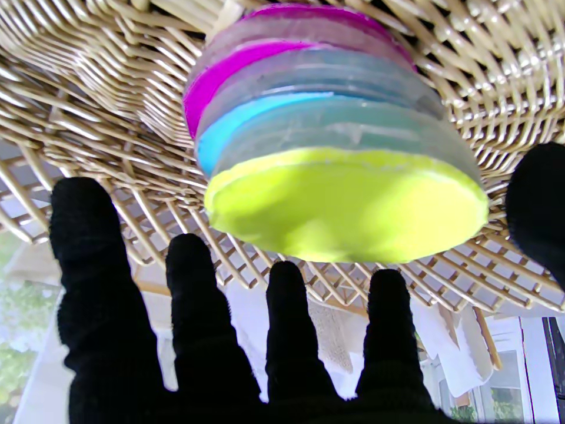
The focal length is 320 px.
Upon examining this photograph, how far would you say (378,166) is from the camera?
7.4 centimetres

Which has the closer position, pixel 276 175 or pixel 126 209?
pixel 276 175

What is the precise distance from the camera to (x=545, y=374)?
126.0 cm

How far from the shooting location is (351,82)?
81mm

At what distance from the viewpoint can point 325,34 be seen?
0.285 feet

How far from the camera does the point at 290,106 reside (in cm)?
8.1

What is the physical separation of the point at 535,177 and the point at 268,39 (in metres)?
0.071

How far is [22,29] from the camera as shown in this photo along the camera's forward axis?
0.341 ft

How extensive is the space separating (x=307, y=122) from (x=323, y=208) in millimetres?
27

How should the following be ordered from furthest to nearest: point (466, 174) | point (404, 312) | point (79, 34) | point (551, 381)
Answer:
point (551, 381) > point (404, 312) > point (79, 34) > point (466, 174)

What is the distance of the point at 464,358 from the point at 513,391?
52.1 cm

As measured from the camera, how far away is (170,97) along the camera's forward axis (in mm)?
132

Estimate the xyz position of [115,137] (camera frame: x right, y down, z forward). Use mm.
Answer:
(-76, -34, 144)

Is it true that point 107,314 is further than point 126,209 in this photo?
No

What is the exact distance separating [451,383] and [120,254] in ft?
2.173

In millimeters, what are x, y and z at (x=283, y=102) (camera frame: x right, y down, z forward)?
(0, -28, 82)

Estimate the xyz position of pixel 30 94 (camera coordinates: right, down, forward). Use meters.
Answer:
(-0.097, -0.045, 0.120)

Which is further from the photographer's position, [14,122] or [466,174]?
[14,122]

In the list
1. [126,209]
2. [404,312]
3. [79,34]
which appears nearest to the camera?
[79,34]

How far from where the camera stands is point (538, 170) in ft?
0.204

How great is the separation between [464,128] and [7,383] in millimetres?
392

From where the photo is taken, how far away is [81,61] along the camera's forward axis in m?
0.117

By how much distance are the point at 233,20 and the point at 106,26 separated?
4.2 cm
